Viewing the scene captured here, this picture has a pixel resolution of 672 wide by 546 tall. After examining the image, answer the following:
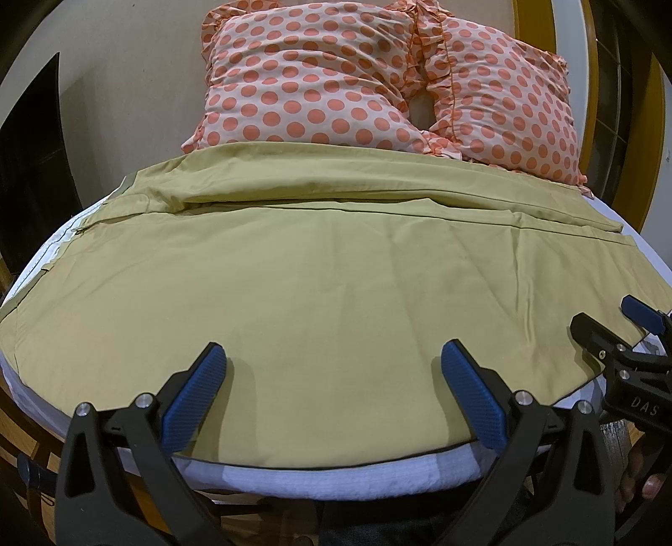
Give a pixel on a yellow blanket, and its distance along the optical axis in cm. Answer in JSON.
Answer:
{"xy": [336, 302], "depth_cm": 14.4}

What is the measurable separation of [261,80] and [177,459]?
0.517 meters

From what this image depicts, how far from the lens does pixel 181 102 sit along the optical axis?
460 mm

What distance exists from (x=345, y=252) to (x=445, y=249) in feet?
0.247

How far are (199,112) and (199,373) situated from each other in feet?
2.175

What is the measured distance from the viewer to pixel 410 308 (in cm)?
14.0

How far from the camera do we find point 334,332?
0.421 ft

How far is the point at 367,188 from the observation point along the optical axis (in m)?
0.240

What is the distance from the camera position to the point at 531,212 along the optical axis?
0.241 metres

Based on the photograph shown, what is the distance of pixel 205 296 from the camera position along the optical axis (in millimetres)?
147

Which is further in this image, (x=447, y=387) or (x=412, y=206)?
(x=412, y=206)

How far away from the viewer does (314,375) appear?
109 mm

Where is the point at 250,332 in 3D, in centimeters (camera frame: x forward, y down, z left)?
(12.7, 3.0, 4.4)

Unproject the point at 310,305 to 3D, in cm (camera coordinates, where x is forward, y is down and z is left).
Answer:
(14.2, 1.7, 1.4)

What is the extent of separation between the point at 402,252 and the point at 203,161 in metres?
0.362

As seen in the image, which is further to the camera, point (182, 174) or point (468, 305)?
point (182, 174)

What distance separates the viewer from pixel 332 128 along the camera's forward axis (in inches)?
14.64
